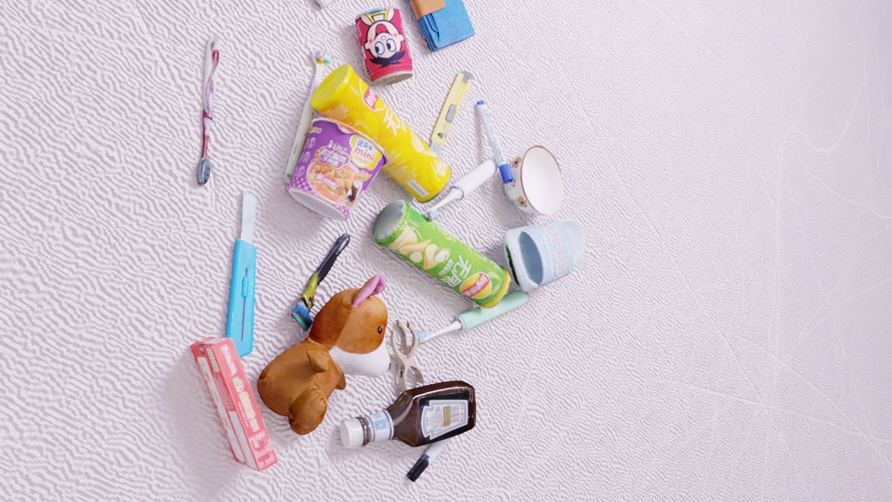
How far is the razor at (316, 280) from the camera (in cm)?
83.5
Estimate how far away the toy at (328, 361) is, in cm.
78.6
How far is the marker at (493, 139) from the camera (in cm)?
101.5
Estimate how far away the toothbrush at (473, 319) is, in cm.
98.4
